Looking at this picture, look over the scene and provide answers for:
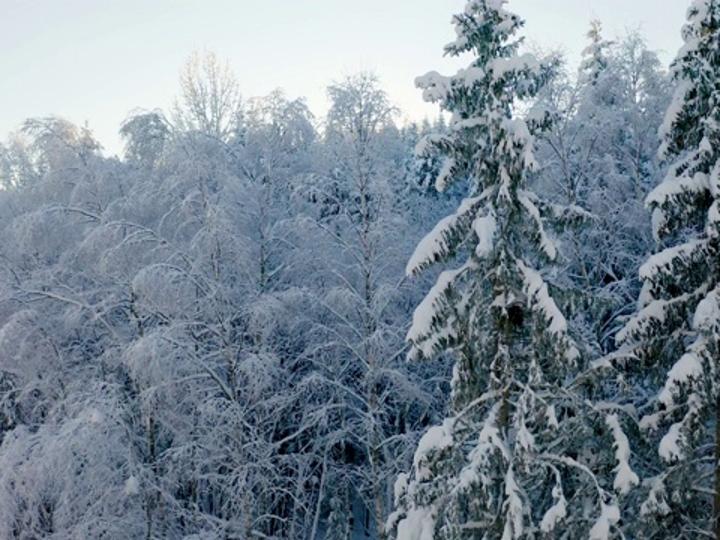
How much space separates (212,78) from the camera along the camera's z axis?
22115mm

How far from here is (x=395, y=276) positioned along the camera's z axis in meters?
19.5

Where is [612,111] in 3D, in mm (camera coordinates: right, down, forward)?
(7768, -4864, 20520)

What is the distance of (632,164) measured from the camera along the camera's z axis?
21.1 m

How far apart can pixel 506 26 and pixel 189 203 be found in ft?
32.1

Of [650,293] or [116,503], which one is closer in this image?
[650,293]

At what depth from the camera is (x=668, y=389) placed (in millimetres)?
10148

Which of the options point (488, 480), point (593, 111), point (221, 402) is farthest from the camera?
point (593, 111)

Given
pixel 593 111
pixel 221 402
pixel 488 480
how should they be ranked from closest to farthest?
pixel 488 480, pixel 221 402, pixel 593 111

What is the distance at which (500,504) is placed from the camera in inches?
400

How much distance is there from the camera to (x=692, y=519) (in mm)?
11227

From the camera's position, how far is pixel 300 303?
61.5 feet

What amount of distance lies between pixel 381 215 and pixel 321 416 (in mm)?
5659

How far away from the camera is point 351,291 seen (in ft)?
59.3

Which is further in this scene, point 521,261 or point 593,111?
point 593,111

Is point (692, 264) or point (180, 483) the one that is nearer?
point (692, 264)

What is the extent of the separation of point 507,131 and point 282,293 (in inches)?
359

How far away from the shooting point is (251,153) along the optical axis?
815 inches

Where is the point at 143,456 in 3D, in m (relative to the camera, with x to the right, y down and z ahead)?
(-5.82, 5.03, 18.62)

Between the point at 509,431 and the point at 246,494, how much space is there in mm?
8501

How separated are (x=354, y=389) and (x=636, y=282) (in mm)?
9683

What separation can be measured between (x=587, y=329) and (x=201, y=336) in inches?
407

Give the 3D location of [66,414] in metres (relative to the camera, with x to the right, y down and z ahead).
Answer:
(-7.57, 3.74, 17.99)
